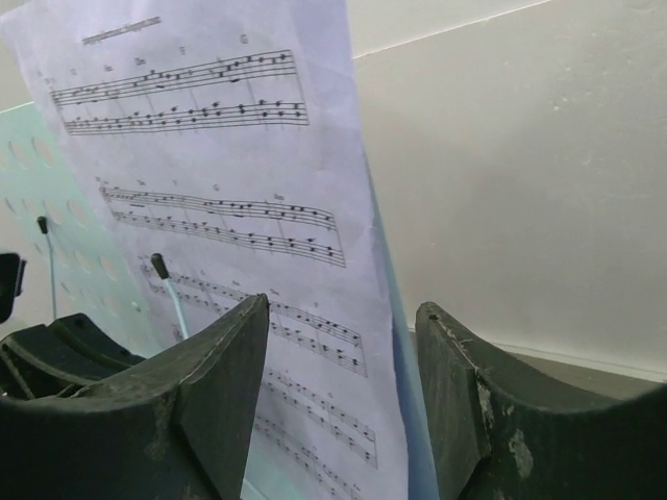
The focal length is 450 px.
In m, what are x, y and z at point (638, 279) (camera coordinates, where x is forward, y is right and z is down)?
(0.621, 0.435, 0.042)

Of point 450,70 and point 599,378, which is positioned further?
point 599,378

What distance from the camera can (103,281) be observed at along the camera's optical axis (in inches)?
13.13

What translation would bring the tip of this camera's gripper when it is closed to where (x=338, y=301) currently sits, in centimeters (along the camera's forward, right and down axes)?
(1.6, -0.1, 0.2)

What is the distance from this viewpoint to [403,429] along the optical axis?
172 millimetres

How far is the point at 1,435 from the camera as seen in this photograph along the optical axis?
3.9cm

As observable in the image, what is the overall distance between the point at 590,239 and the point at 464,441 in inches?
25.44

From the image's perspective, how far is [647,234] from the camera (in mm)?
576

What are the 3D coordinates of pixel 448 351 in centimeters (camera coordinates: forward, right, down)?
(9.5, 2.4, 2.2)

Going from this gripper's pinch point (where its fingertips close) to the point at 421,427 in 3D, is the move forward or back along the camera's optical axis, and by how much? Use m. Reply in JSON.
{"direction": "forward", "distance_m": 0.024}

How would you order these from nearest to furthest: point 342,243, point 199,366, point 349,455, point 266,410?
point 199,366 → point 342,243 → point 349,455 → point 266,410

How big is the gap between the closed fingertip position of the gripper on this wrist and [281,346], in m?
0.07

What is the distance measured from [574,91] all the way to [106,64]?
0.53 meters

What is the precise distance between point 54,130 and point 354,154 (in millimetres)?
194

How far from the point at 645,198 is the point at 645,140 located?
80 mm

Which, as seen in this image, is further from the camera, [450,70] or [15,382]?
[450,70]

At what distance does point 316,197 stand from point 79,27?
0.401 feet

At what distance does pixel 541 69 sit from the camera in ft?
1.75

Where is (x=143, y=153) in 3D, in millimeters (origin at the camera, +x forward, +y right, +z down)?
(197, -82, -42)

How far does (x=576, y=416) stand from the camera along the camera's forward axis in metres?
0.04

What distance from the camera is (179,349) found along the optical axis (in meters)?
0.10

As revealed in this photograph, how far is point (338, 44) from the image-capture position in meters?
0.11

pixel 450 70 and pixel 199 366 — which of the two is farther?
pixel 450 70

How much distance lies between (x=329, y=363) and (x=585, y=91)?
0.50 m

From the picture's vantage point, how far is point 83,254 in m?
0.33

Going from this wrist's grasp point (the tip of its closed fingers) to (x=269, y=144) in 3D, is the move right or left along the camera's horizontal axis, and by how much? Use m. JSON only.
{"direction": "left", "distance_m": 0.023}

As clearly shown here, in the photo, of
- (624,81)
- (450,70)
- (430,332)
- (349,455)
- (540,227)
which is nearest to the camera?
(430,332)
